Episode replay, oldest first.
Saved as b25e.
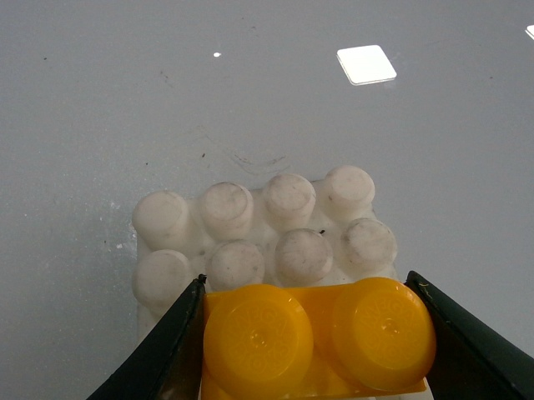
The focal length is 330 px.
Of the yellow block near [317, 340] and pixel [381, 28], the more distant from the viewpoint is pixel [381, 28].
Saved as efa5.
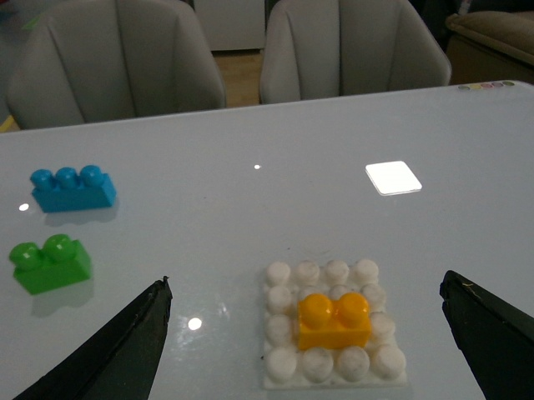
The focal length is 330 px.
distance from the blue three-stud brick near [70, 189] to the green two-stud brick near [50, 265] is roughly 5.1 inches
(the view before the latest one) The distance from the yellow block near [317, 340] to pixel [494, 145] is 8.3 inches.
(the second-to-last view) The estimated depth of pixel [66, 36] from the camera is 10.4 inches.
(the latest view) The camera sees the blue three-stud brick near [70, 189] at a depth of 17.5 inches.
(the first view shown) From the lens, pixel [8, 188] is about 7.6 inches away.
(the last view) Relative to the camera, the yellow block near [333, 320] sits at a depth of 11.4 inches.
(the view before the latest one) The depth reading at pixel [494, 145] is 8.8 inches.
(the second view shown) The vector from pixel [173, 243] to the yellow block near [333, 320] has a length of 9.2 inches.
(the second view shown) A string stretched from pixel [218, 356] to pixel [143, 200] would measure 10.7 inches.
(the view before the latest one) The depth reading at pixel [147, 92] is 9.3 inches.
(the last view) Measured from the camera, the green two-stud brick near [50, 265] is 14.0 inches away.
